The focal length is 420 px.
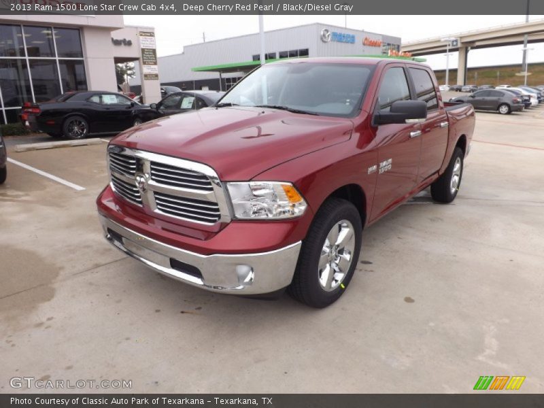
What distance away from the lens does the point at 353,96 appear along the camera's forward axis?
363cm

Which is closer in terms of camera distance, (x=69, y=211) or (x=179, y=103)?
(x=69, y=211)

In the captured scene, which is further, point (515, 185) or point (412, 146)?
point (515, 185)

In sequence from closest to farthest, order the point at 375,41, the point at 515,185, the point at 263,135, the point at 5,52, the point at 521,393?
the point at 521,393
the point at 263,135
the point at 515,185
the point at 5,52
the point at 375,41

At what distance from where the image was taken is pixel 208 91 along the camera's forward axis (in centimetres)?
1057

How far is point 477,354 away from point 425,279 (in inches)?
41.2

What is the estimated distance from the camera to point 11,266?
387 centimetres

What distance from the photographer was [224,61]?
5384 centimetres

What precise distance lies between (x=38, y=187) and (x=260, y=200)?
546 cm

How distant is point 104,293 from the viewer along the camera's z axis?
341cm

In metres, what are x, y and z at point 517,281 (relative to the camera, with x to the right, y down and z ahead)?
(2.13, 0.67, 3.65)

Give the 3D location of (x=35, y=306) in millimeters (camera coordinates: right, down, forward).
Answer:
(-1811, 782, 3217)

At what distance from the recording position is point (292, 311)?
10.5 feet

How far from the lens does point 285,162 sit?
2.71 metres

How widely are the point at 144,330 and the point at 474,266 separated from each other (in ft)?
9.78

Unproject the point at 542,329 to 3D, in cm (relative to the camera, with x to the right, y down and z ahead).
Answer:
(190, 88, 295)

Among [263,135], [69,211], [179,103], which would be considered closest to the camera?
[263,135]

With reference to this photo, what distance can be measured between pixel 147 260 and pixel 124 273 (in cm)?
94

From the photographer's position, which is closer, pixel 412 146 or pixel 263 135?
pixel 263 135

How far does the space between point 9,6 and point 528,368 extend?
17.2m

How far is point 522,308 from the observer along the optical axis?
3219 millimetres

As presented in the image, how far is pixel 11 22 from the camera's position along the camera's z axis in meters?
14.6

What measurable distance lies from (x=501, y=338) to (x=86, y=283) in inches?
127
